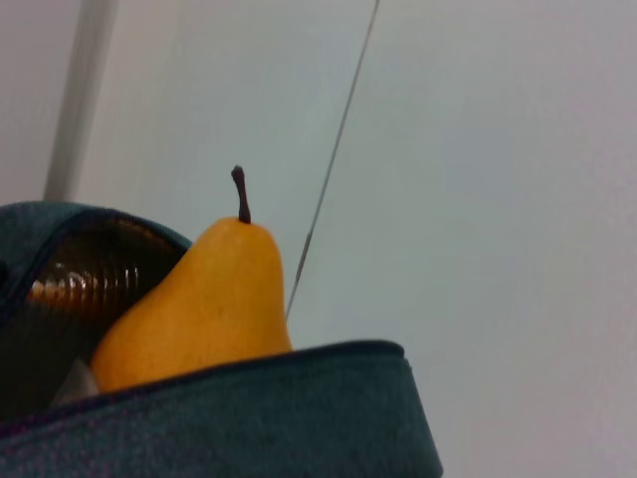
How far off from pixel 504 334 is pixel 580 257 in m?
0.068

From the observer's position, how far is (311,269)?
1.626 feet

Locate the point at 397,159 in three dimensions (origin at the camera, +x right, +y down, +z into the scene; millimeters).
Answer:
(49, -55, 409)

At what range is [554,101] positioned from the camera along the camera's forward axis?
1.047ft

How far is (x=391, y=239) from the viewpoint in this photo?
0.420m

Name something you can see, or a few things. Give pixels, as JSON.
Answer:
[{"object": "pear", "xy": [200, 310]}]

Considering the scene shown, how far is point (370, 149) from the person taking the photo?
0.429 meters

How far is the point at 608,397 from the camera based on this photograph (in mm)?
311

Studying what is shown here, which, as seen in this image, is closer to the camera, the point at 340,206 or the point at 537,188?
the point at 537,188

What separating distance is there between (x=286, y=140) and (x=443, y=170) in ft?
0.557

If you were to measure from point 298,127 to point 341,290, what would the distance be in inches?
5.42

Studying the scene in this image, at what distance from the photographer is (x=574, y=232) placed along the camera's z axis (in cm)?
31.7

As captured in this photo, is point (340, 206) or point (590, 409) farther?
point (340, 206)

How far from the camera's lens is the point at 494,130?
13.77 inches

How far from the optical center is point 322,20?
455mm

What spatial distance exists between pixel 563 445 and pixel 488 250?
0.377 feet

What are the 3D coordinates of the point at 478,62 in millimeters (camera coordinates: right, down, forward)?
(89, -104, 354)
